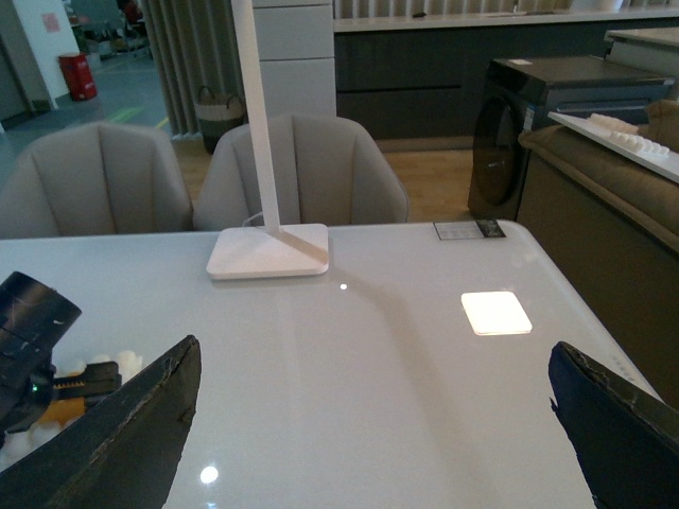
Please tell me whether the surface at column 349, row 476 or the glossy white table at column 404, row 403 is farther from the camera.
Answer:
The glossy white table at column 404, row 403
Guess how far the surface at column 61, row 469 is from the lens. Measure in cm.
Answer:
Approx. 6.1 centimeters
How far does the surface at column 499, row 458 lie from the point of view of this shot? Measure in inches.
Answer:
Approx. 17.9 inches
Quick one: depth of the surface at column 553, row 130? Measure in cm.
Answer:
Approx. 162.6 centimeters
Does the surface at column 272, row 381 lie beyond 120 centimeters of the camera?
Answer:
No
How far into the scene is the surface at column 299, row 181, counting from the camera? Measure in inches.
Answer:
Approx. 42.8 inches
